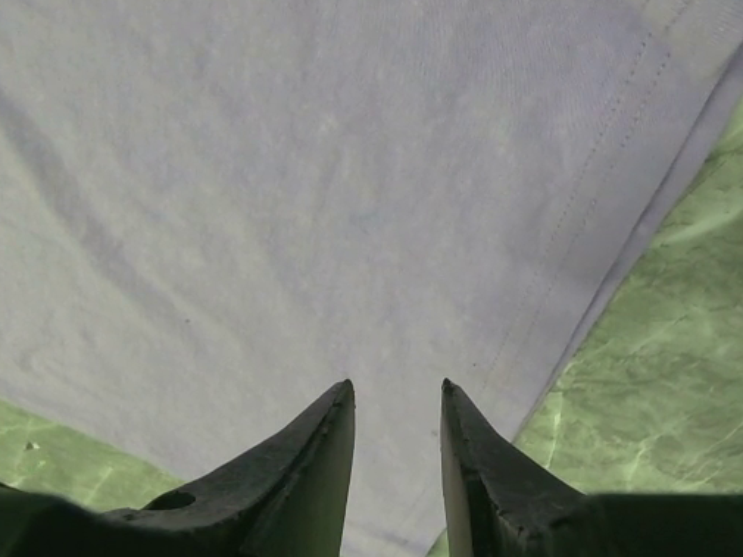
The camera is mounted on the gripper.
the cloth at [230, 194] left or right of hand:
left
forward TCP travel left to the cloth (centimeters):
8
